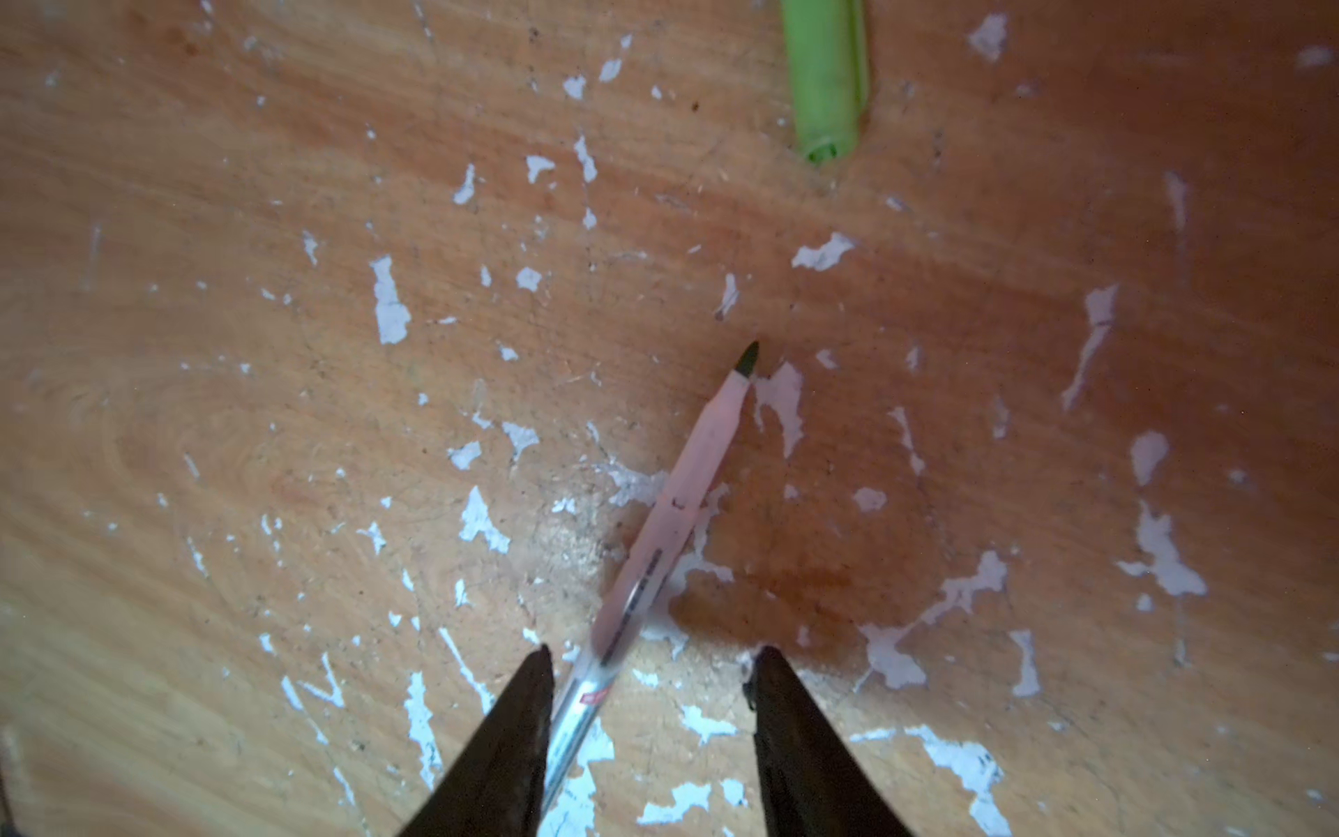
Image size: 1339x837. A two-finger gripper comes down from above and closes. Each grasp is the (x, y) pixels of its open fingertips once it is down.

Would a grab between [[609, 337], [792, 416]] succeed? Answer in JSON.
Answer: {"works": false, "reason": "misses"}

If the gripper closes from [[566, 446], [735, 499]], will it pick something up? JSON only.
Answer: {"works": false, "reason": "slips"}

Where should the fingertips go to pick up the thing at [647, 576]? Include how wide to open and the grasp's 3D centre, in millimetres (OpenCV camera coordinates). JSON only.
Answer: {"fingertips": [[552, 601], [670, 673]], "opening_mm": 33, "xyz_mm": [-11, 54, 116]}

